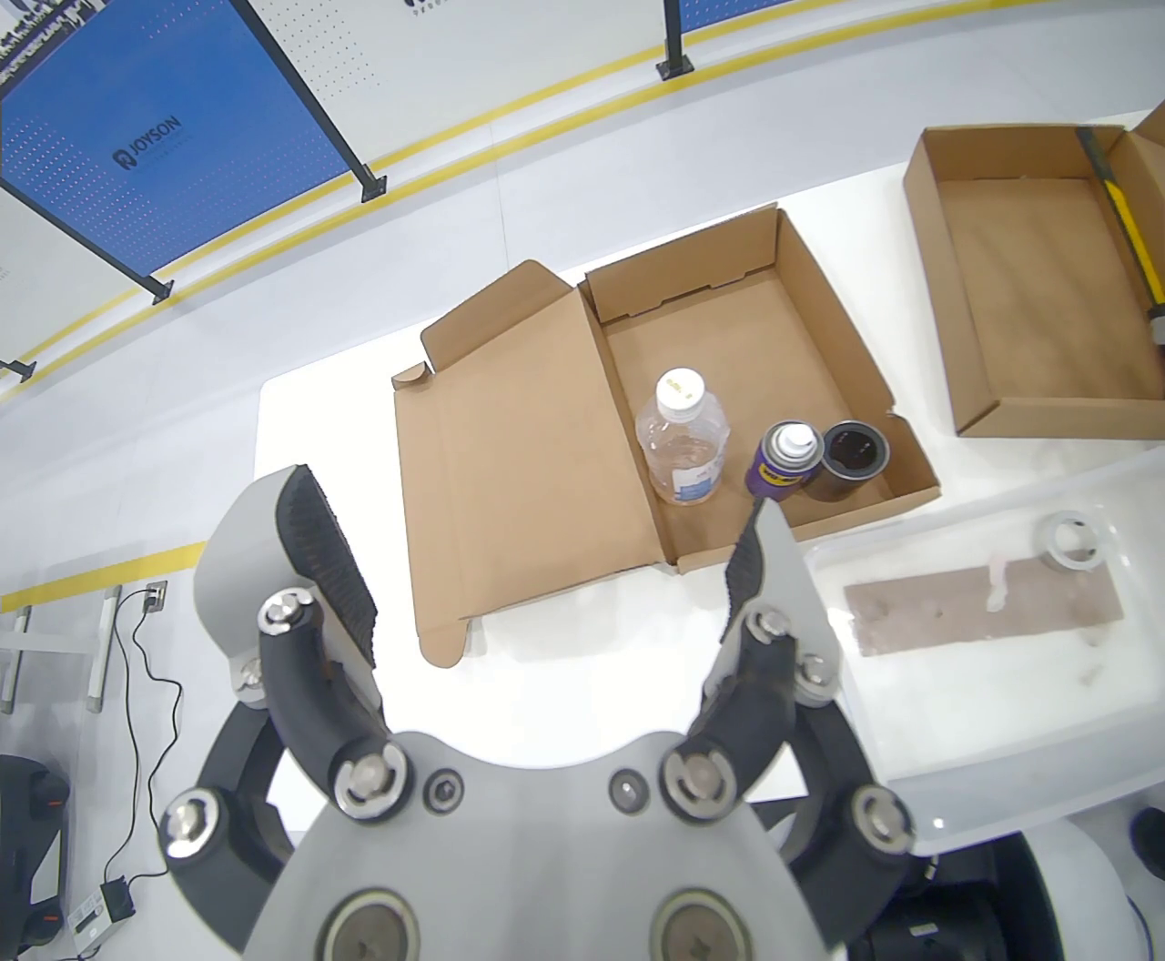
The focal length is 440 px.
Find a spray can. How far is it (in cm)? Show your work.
Position in the image: (790, 449)
Edges: (758, 449), (813, 473)
Size in pixels = √((813 − 758)² + (473 − 449)²) = 60 px
Physical size ≈ 4.3 cm
Distance = focal length × physical size ÷ size in pixels = 440 × 4.3 ÷ 60 = 31.5 cm
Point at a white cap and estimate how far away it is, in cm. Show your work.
Position in the image: (681, 391)
Edges: (680, 368), (680, 422)
Size in pixels = 422 − 368 = 54 px
Physical size ≈ 3.5 cm
Distance = focal length × physical size ÷ size in pixels = 440 × 3.5 ÷ 54 = 28.5 cm
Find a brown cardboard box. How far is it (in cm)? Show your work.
Position in the image: (523, 471)
Edges: (403, 492), (859, 337)
Size in pixels = √((859 − 403)² + (492 − 337)²) = 482 px
Physical size ≈ 48.8 cm
Distance = focal length × physical size ÷ size in pixels = 440 × 48.8 ÷ 482 = 44.5 cm
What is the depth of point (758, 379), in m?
0.45
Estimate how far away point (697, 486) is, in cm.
37.3
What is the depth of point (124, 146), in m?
1.68
